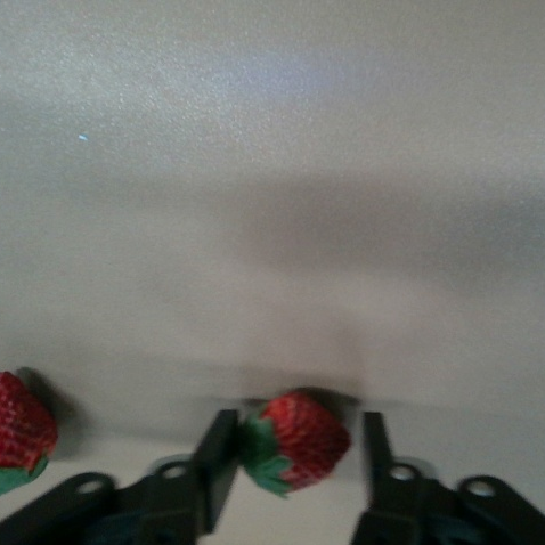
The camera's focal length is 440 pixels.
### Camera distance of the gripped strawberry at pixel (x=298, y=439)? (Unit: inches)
That's 5.4 in.

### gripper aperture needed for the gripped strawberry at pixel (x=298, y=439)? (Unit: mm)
About 32 mm across.

